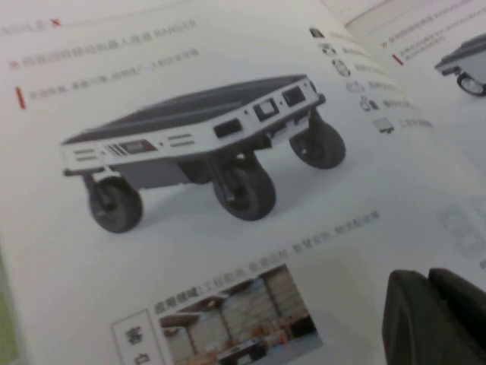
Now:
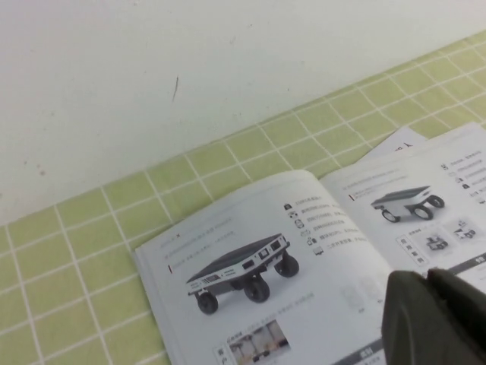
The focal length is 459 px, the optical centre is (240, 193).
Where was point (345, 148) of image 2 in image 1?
out of view
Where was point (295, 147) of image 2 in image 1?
out of view
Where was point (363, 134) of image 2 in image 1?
out of view
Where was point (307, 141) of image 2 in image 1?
out of view
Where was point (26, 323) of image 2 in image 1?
out of view
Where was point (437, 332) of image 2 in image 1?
on the gripper
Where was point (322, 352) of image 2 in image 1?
out of view
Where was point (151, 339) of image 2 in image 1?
out of view
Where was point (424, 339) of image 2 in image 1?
on the gripper
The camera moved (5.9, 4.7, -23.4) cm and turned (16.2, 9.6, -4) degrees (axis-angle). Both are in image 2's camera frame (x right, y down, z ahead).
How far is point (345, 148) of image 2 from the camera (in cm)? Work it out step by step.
Same point in image 1: out of view, so can't triangulate
Depth by eye ≈ 56.8 cm
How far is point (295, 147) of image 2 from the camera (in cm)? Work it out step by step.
Same point in image 1: out of view, so can't triangulate
Depth by eye ≈ 57.1 cm
